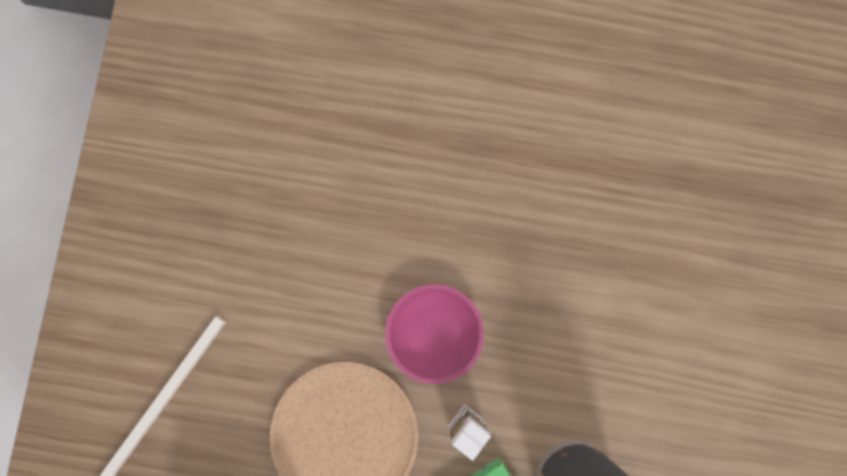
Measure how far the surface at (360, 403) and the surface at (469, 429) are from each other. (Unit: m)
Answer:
0.120
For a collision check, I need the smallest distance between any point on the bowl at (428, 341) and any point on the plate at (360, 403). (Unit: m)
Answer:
0.016
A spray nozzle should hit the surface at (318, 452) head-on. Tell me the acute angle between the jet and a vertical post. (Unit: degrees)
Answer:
0
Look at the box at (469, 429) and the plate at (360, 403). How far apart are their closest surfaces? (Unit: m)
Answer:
0.028
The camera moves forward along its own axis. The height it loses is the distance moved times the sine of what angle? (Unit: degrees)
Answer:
85
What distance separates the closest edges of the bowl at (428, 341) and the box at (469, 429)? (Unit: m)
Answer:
0.027
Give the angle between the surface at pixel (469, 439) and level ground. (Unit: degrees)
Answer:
1
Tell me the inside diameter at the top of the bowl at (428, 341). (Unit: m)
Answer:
0.078
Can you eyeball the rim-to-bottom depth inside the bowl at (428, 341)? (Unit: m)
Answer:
0.025
